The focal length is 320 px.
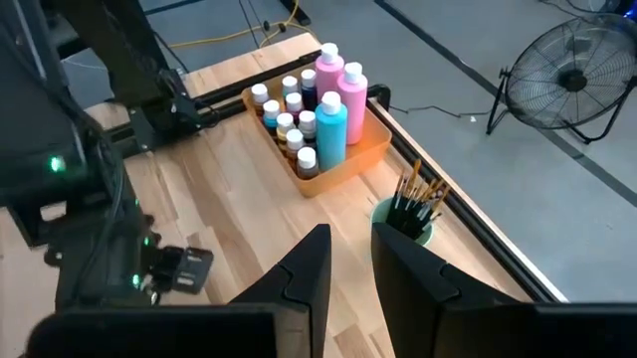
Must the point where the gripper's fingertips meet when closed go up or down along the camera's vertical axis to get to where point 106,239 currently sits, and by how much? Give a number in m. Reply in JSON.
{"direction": "down", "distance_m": 0.032}

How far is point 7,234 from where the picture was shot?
53.1 centimetres

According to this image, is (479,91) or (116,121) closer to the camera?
(116,121)

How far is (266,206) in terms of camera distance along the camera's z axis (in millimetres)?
558

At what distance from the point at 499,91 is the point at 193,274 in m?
1.702

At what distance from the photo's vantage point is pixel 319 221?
541 millimetres

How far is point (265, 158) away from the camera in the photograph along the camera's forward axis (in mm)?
616

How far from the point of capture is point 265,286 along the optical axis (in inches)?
2.49

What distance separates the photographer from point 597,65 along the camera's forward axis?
142.6 centimetres

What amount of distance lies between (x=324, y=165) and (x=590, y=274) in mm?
1424

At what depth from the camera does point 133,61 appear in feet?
1.576

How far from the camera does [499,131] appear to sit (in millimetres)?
1760

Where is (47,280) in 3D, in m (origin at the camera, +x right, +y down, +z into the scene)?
(-0.424, 0.156, 0.487)

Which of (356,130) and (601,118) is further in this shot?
(601,118)

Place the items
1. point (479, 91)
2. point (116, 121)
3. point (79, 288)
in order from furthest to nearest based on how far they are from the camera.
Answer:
point (479, 91) > point (116, 121) > point (79, 288)

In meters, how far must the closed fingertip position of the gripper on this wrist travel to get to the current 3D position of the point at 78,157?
0.255

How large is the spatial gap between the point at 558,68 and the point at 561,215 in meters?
0.681

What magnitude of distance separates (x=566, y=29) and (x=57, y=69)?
1.799 meters

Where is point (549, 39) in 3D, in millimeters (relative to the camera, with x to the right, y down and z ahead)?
(1004, -622, 1411)

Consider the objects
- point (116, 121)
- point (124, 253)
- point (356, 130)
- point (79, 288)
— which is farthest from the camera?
point (116, 121)

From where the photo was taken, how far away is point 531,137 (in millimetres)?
1735

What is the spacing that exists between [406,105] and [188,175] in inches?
60.68

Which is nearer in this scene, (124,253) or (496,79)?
(124,253)

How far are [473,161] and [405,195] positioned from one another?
1.397 metres

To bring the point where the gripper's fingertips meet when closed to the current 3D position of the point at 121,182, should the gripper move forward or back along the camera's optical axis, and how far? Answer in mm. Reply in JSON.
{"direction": "forward", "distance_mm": 168}

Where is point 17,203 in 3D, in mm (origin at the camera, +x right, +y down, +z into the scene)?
(-241, 19, 251)

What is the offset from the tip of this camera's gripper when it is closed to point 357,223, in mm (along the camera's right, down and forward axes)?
(46, 55, 429)
